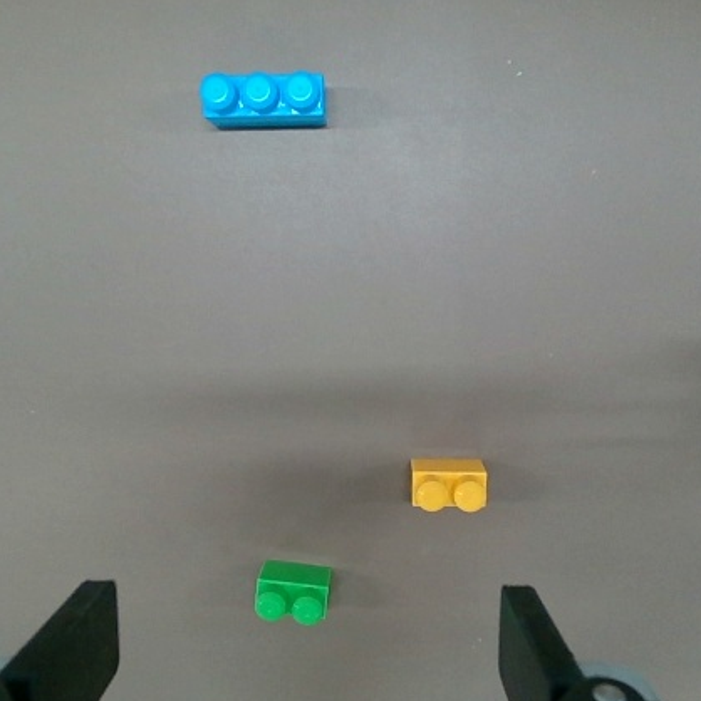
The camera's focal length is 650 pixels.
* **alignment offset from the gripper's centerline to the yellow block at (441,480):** right: 8.5 cm, then down: 7.8 cm
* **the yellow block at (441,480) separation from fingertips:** 39.3 cm
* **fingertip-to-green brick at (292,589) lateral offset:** left: 4.2 cm
